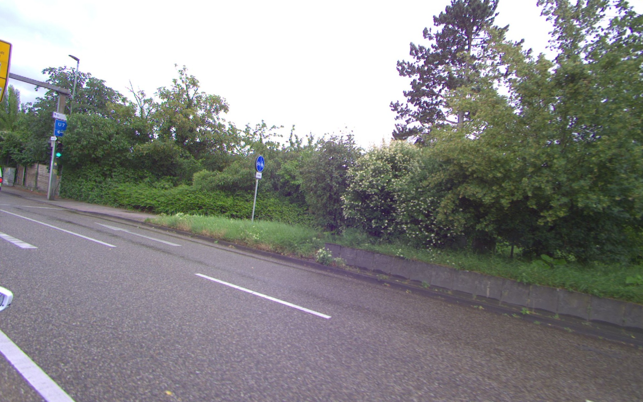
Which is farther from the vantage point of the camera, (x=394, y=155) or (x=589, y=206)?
(x=394, y=155)

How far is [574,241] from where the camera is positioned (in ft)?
24.4

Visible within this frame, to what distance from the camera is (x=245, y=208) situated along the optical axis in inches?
710

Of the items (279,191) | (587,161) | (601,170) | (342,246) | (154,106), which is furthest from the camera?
(154,106)

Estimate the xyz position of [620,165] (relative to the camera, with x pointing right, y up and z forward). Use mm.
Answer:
(5177, 737, 5760)

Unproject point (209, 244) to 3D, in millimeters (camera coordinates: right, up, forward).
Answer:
(-3615, -1044, 10572)

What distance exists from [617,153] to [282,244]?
7.83 metres

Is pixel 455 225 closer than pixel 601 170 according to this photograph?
No

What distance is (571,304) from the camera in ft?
21.5

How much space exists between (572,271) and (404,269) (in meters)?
3.43

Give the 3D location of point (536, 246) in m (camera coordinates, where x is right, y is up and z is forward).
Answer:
(5.16, -0.84, 8.00)

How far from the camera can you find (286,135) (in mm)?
21216

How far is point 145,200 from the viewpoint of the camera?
18.5 meters

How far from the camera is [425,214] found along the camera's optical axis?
8.48 metres

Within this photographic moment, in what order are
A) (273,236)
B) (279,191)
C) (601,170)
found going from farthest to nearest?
(279,191) → (273,236) → (601,170)

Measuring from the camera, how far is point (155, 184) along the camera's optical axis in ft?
63.1

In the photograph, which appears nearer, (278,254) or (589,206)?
(589,206)

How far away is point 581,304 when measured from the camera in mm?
6481

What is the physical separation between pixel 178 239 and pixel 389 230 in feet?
22.2

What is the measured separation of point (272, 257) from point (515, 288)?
20.5 ft

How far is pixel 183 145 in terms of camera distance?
21.9 m

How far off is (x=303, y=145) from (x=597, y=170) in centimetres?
1709

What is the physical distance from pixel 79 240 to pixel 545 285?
10715mm
